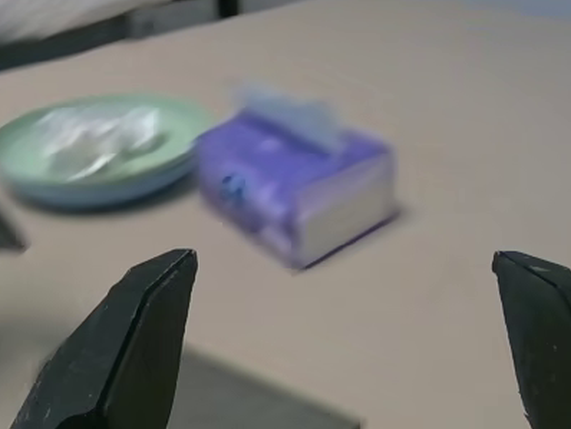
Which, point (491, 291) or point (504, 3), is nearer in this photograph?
point (491, 291)

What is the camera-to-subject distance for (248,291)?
0.362 meters

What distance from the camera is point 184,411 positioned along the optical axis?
25.2cm

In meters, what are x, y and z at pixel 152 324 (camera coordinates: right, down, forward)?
(-0.023, 0.019, 0.099)

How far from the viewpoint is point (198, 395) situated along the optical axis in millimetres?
260

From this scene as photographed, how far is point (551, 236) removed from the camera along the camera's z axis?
16.50 inches

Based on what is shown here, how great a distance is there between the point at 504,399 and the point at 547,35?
798 mm

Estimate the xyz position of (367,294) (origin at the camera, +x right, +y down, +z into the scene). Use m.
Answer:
(0.053, 0.051, 0.361)

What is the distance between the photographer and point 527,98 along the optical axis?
0.663 m

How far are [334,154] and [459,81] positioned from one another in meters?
0.403

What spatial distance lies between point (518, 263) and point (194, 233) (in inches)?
12.69

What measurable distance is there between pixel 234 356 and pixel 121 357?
23.3 centimetres

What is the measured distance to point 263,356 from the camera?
31.4 centimetres

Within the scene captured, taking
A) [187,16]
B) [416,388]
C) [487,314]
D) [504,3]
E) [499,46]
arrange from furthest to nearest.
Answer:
[187,16], [504,3], [499,46], [487,314], [416,388]

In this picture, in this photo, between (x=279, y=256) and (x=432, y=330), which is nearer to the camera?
(x=432, y=330)

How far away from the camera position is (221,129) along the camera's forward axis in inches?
16.78

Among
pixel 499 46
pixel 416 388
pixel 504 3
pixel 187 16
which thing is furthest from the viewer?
pixel 187 16

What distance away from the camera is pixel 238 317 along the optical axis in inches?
13.40

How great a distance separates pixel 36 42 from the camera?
773mm

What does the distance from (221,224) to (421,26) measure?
668 mm

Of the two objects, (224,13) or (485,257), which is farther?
(224,13)

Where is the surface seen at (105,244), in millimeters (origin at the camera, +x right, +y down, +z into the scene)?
(-128, 21, 403)
